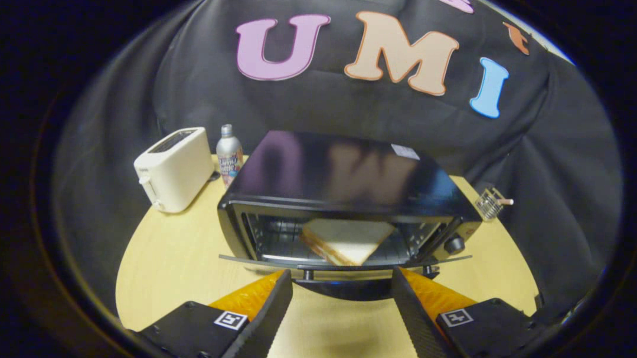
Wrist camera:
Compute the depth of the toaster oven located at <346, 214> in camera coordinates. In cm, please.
I'd say 18.5 centimetres.
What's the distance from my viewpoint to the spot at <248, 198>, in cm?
The spot at <248, 198> sits about 18.2 centimetres away.
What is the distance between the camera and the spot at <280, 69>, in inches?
19.6 inches.
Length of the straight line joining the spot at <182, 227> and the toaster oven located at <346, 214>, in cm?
About 38.5 centimetres apart.
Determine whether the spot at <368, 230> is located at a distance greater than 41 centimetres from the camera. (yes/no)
no
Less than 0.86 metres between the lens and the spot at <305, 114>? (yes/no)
yes
